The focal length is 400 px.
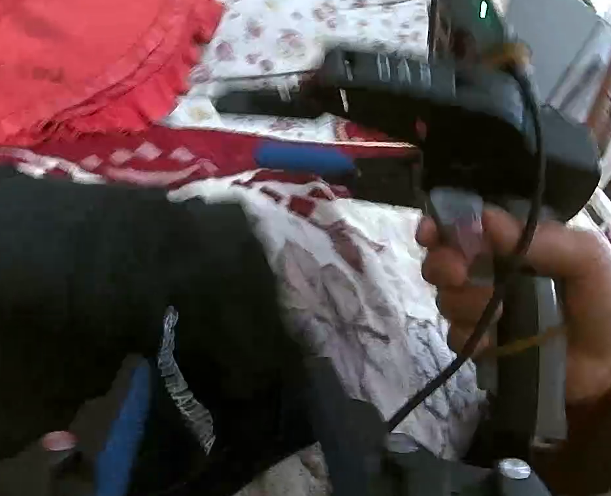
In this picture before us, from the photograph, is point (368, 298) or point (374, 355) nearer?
point (374, 355)

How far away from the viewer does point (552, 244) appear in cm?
15.2

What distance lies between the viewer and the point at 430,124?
0.497ft

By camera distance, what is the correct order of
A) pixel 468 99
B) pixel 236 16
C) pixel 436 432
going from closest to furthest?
pixel 468 99 < pixel 436 432 < pixel 236 16

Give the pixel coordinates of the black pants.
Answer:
(75, 289)

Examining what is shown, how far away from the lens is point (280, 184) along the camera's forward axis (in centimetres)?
39.1

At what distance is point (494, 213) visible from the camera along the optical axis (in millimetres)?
163

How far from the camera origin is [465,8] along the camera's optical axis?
162 mm

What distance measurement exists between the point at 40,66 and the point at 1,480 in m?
0.349

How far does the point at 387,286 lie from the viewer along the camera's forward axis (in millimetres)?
350

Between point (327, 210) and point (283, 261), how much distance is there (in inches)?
3.92

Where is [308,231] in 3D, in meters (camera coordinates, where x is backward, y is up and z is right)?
(-0.352, 0.014, 0.003)

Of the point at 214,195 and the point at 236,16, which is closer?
the point at 214,195

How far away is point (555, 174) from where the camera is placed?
0.459 ft

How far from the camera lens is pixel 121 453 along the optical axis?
7.9 cm

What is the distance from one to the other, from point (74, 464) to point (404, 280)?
340 millimetres

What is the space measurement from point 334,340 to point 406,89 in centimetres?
18.8

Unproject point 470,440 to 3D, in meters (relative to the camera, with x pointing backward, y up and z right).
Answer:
(-0.302, -0.160, 0.151)
